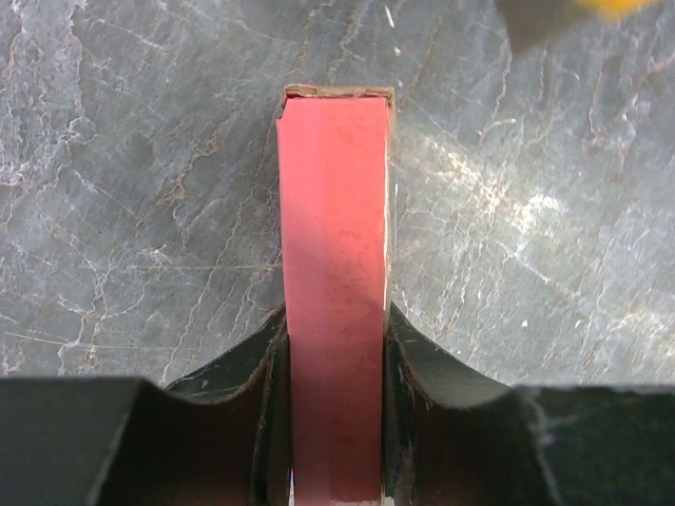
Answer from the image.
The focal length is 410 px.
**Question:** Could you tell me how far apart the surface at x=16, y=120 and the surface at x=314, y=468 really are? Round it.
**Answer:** 7 inches or so.

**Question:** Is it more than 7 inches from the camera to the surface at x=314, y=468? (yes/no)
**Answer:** No

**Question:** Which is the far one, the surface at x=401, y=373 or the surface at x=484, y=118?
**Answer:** The surface at x=484, y=118, it's more distant.

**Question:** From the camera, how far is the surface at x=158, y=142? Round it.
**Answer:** 7 inches or so.

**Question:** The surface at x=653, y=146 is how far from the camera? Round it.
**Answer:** 7 inches, roughly.

